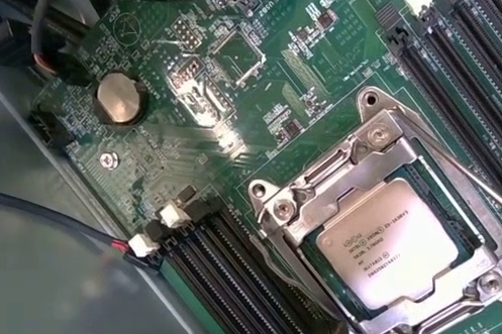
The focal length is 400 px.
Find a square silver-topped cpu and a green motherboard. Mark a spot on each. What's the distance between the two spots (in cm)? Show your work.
Square silver-topped cpu: at (386, 244), depth ≈ 14.9 cm
Green motherboard: at (283, 60), depth ≈ 15.0 cm
Offset in the image plane ≈ 8.0 cm
Depth offset = 15.0 - 14.9 = 0.1 cm
Straight-line distance = √(offset in the image plane² + depth offset²) = √(8.0² + 0.1²) = 8.0 cm
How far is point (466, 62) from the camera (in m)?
0.134
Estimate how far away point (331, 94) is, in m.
0.149
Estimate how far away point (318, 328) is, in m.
0.143
